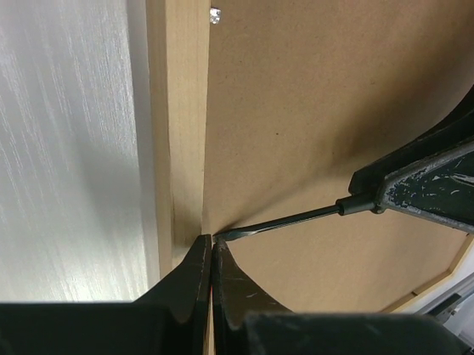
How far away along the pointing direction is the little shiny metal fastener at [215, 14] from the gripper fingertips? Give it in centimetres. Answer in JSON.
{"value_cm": 4.0}
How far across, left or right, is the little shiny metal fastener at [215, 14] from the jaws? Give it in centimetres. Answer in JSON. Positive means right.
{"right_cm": 0.1}
